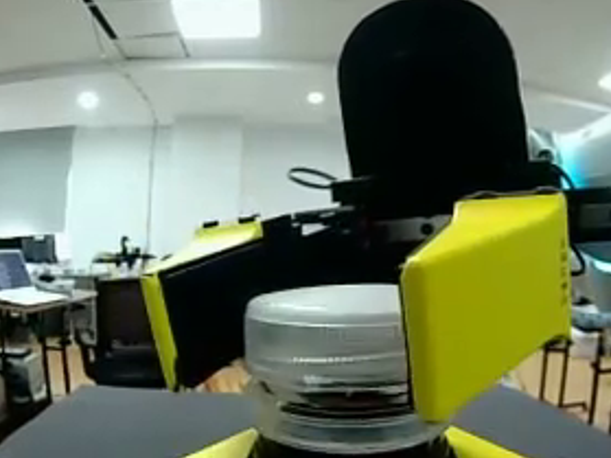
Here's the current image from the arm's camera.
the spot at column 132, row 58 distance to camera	3.17 m.
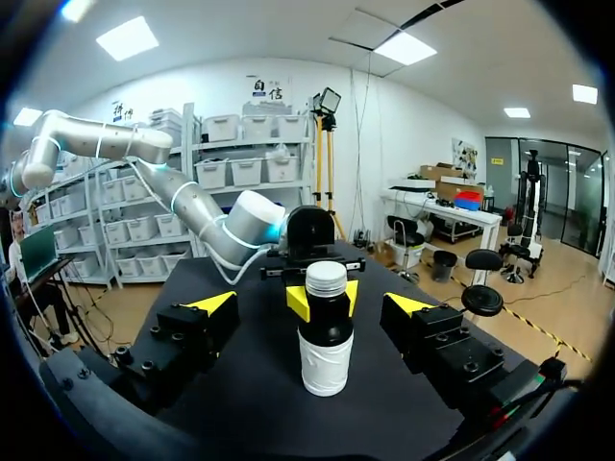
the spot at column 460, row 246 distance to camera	2.54 m.
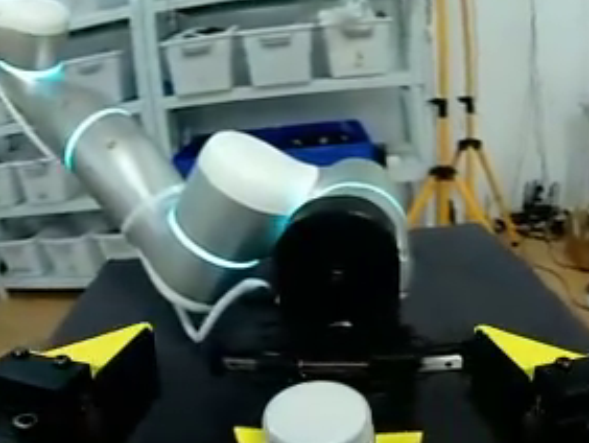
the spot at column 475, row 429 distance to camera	0.34 m.
